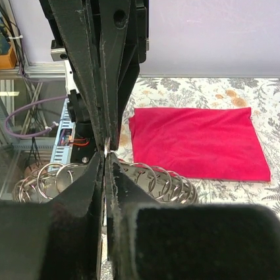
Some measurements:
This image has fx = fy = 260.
Q: So how far away from us is the cloth located at (193, 142) in this picture?
(a) 0.259 m (b) 0.603 m (c) 0.170 m (d) 0.395 m
A: b
Q: Longest side of the cloth located at (193, 142) — how long?
(a) 0.092 m (b) 0.297 m (c) 0.201 m (d) 0.136 m
A: b
